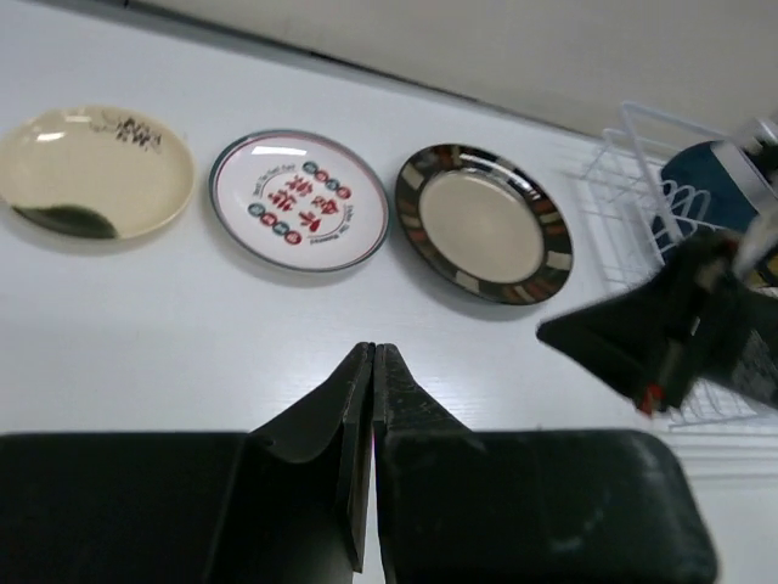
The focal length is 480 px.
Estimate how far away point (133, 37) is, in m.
0.516
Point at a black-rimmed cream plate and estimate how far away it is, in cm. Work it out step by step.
Position in the image: (477, 218)
Endpoints: (414, 154), (553, 294)
Span in pixels = sqrt((553 - 414)**2 + (294 - 154)**2) = 197 px
Physical span ~ 21.9 cm
Distance from the camera = focal length * physical span / span in pixels = 480 * 21.9 / 197 = 53.4 cm
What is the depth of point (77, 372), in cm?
33.5
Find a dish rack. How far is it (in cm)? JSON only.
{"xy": [623, 197], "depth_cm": 69.5}
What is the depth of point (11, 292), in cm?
34.6
